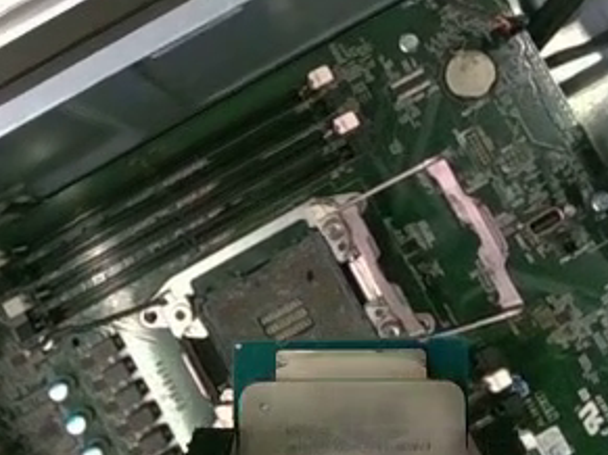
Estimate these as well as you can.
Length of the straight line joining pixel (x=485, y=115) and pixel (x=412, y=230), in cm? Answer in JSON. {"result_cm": 5.6}
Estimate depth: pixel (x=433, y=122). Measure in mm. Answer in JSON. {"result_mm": 336}
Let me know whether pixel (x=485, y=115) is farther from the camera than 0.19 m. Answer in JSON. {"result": true}
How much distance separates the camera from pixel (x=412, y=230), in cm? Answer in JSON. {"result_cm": 33.7}
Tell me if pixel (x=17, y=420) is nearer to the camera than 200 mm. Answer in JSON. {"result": false}
